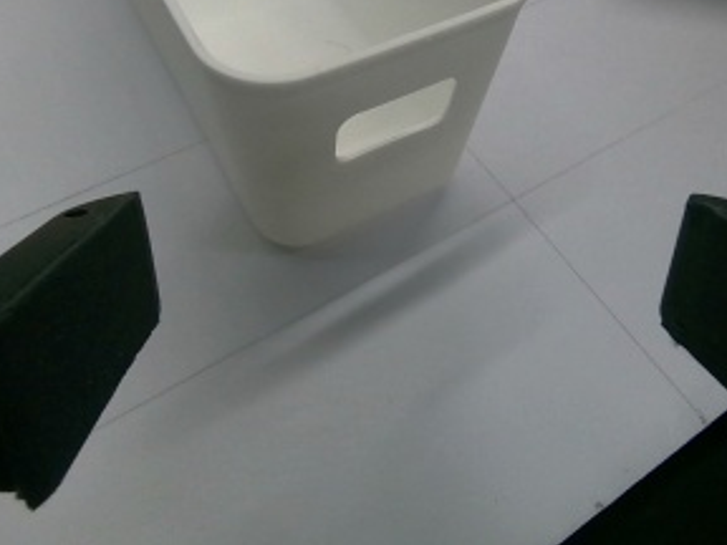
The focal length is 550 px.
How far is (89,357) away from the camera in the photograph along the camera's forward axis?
2.98 inches

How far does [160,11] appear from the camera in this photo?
0.157 meters

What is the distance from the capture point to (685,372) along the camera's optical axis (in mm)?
195

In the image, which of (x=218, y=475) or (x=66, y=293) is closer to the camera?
(x=66, y=293)

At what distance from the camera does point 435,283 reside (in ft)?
0.682

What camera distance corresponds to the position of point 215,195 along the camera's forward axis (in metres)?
0.223

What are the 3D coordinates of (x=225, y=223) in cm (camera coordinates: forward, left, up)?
(21.7, 5.4, 1.9)

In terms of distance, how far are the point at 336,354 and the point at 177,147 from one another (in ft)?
0.376

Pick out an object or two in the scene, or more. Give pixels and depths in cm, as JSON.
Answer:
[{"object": "bin", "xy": [344, 99], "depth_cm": 13.9}]

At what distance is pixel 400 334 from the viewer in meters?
0.198

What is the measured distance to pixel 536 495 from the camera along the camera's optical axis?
0.574ft

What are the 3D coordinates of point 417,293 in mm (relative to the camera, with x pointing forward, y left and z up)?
(206, -20, -8)

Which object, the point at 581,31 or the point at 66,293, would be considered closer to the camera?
the point at 66,293

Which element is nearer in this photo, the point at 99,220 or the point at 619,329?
the point at 99,220

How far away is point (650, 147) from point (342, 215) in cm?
14.8

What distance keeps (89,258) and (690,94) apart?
0.916 ft

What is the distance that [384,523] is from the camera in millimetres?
170

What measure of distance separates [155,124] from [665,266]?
0.724 ft
